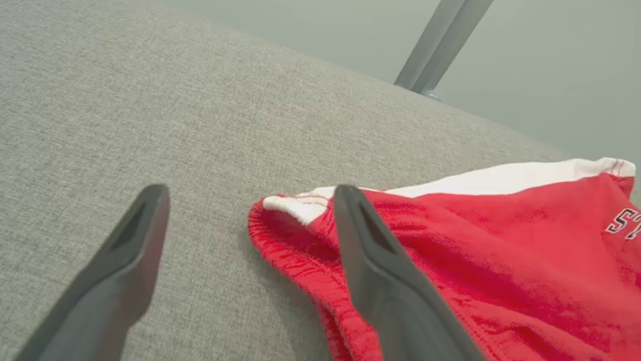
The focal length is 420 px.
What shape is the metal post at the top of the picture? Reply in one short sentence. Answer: It is long, straight and narrow.
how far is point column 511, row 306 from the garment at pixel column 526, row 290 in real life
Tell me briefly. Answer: Around 1.0 cm.
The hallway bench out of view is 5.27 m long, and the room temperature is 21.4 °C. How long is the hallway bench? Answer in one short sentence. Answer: The hallway bench is 5.27 m long.
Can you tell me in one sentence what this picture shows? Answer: A gripper's two dark fingers reach over a grey textured surface toward a crumpled red and white piece of clothing, with a metal post standing behind.
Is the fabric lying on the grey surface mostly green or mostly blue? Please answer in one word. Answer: Red.
